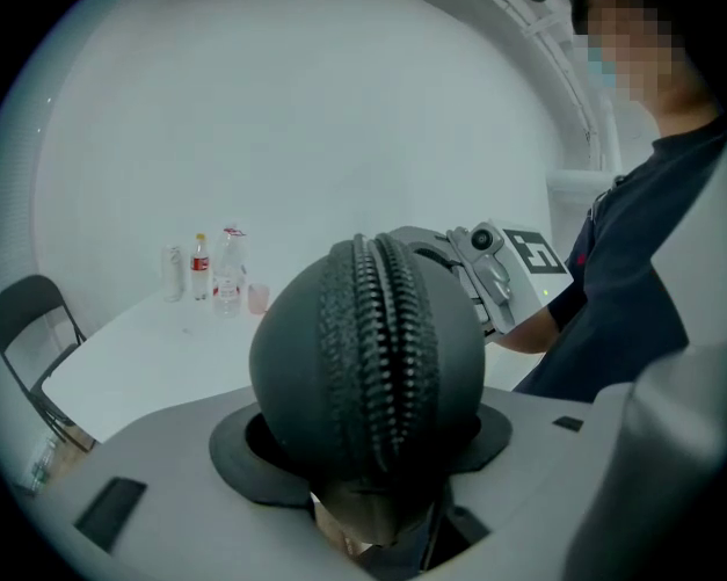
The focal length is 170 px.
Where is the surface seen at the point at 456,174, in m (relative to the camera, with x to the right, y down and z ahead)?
(0.407, -0.510, 0.634)

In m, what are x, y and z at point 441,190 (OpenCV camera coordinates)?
(0.327, -0.420, 0.644)

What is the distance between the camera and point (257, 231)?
1.745 feet

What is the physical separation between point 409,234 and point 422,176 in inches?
25.41

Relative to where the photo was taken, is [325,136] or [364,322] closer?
[364,322]

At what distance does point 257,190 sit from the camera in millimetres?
485

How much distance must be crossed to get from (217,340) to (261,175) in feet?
1.84

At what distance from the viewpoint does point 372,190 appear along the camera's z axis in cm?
58.3

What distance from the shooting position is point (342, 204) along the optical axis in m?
0.58

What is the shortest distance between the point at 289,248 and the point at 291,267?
6.8cm

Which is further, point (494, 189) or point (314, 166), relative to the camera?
point (494, 189)

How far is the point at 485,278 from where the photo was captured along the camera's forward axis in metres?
0.12

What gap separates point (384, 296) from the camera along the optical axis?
0.08 m

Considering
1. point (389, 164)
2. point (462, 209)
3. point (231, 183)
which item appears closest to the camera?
point (231, 183)

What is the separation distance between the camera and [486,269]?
12.3 cm

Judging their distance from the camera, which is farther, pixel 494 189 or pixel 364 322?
pixel 494 189

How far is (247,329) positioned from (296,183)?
1.680 ft

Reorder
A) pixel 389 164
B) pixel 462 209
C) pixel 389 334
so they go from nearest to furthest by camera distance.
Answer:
pixel 389 334, pixel 389 164, pixel 462 209

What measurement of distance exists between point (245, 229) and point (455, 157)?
89.1 cm

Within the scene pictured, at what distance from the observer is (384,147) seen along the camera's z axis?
1.750 feet

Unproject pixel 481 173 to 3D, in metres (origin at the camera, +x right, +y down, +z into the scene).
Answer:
(0.573, -0.569, 0.659)

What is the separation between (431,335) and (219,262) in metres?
0.70

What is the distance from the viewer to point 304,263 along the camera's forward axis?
617 millimetres
